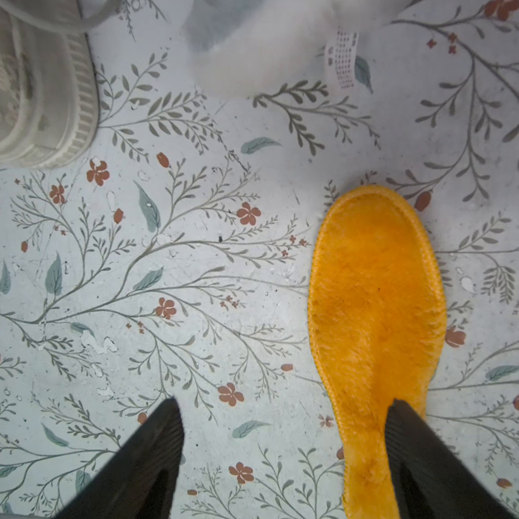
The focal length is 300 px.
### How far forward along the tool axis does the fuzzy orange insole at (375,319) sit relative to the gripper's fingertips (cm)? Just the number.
8.0

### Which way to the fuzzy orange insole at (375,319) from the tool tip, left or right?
right

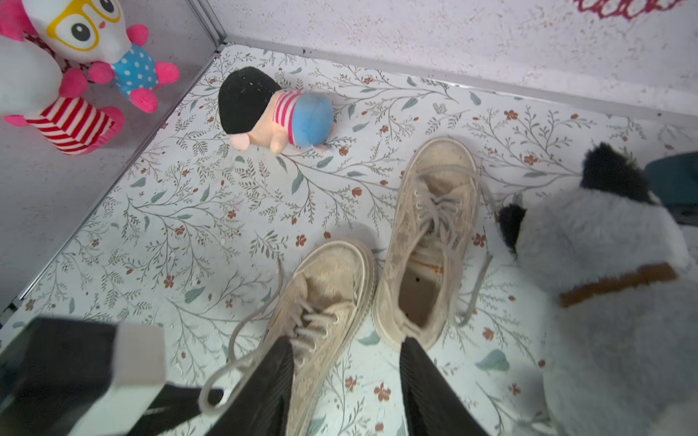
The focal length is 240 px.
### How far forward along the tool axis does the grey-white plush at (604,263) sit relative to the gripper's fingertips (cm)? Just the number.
10.3

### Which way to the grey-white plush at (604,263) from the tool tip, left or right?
right

